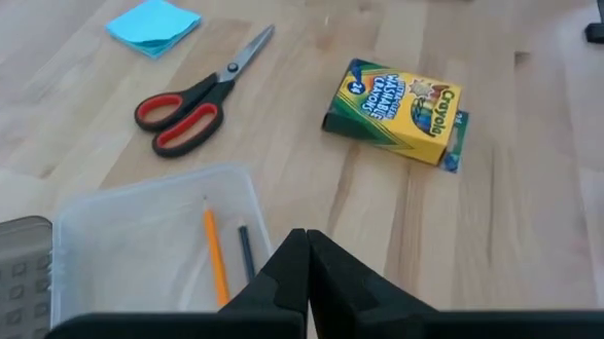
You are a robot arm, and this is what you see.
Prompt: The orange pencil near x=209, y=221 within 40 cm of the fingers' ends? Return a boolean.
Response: True

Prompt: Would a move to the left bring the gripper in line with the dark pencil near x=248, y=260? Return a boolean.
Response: True

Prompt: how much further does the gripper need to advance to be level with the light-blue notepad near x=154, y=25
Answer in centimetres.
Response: 30.9 cm

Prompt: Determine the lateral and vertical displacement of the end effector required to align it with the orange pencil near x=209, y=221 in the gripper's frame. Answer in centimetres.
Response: Left: 6.1 cm, down: 5.2 cm

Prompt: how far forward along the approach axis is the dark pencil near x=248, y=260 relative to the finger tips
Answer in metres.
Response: 0.106 m

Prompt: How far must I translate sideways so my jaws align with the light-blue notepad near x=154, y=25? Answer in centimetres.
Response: Left: 14.7 cm

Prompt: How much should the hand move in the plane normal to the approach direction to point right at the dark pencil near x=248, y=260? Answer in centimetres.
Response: Left: 3.1 cm, down: 7.2 cm

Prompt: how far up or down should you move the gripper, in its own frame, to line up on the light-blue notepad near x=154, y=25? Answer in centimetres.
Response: Up: 10.0 cm

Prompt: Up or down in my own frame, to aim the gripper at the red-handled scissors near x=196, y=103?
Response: Up

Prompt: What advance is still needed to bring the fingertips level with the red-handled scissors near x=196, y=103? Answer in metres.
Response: 0.224 m

